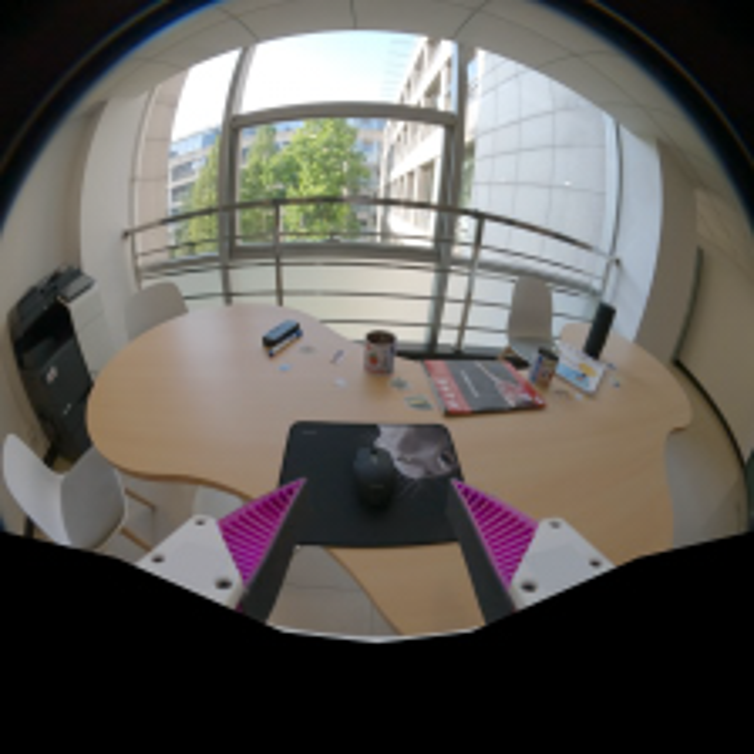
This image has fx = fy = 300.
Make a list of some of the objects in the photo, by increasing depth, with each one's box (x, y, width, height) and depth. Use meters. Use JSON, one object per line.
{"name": "black computer mouse", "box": [353, 448, 44, 60], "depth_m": 0.421}
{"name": "black mouse pad", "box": [279, 421, 182, 128], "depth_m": 0.482}
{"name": "patterned mug", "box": [364, 330, 33, 44], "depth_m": 0.658}
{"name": "red magazine", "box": [424, 360, 121, 54], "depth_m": 0.680}
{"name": "patterned mug", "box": [528, 347, 31, 40], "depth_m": 0.682}
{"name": "black cylindrical bottle", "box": [586, 303, 30, 57], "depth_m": 0.813}
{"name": "white chair", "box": [192, 488, 54, 30], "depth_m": 1.106}
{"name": "white chair", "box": [125, 283, 63, 57], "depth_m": 1.119}
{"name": "white chair", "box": [508, 276, 44, 88], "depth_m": 1.579}

